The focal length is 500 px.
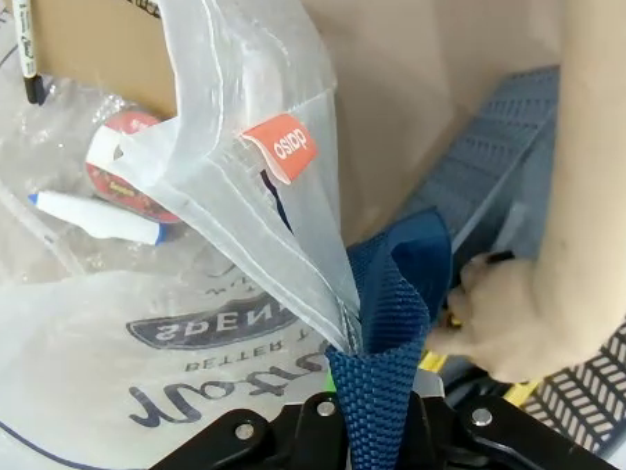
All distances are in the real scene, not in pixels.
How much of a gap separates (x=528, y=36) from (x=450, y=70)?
7.4cm

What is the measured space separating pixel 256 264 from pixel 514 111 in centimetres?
25.9

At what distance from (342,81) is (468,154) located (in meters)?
0.105

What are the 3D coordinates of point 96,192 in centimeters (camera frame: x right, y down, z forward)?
(-14.3, -2.8, 31.1)

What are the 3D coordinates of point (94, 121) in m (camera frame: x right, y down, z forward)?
(-0.144, -0.074, 0.304)

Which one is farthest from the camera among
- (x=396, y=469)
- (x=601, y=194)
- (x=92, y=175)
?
(x=92, y=175)

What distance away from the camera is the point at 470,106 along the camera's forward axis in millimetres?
361

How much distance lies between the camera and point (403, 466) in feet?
0.280

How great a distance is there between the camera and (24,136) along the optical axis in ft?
0.994

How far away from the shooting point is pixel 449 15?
0.341m

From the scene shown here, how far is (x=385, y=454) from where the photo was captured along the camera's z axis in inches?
3.46

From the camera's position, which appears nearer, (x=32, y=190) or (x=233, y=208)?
(x=233, y=208)

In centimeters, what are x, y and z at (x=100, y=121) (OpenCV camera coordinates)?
(-13.9, -7.4, 30.2)

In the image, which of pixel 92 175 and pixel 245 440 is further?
pixel 92 175

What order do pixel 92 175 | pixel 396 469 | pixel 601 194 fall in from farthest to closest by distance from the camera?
pixel 92 175 > pixel 601 194 > pixel 396 469

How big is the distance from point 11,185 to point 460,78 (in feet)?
1.098

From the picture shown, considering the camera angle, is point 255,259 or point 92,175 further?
point 92,175

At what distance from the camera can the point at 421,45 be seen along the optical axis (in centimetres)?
34.6

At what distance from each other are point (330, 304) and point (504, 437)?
49 millimetres

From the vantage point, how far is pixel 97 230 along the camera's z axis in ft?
0.993

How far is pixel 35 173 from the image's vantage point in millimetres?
309

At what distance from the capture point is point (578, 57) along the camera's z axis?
0.534 feet

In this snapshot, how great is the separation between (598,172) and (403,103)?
20.3 cm
